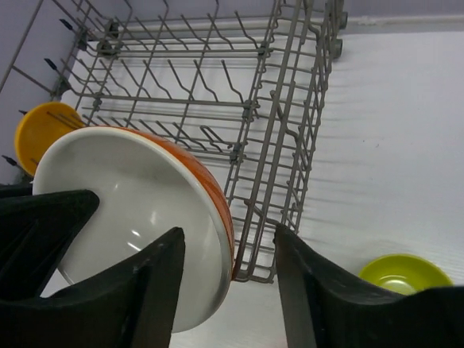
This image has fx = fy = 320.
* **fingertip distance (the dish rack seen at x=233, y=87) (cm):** 41.5
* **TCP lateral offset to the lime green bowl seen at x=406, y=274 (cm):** 20.9 right
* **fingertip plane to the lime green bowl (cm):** 8.7
